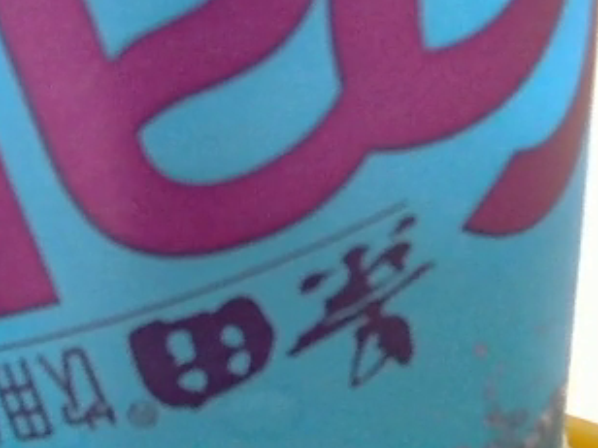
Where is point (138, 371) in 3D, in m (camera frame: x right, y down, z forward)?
(-0.011, 0.011, 0.055)

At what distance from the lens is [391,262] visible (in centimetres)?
5.6

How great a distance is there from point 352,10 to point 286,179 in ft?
0.041

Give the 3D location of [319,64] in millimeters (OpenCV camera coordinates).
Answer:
(1, -11, 53)

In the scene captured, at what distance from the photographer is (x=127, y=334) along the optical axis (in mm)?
54

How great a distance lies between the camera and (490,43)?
0.057m

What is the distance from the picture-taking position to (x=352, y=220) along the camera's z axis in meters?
0.055

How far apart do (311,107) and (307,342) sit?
0.055ft

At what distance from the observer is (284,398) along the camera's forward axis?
0.185 feet

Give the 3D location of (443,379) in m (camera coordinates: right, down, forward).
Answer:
(0.011, 0.012, 0.060)

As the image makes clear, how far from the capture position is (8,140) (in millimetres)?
51

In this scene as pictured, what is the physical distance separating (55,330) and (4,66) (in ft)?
0.062

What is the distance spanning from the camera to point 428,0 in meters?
0.054

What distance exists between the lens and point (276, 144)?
0.053m

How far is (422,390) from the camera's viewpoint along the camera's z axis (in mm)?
59

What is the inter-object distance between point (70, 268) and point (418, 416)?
0.028m
